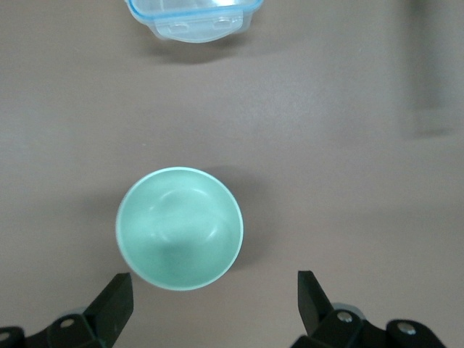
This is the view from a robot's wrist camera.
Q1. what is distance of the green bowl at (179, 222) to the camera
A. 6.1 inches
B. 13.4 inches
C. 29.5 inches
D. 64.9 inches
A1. B

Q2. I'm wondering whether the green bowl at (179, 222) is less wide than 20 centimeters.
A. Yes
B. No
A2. A

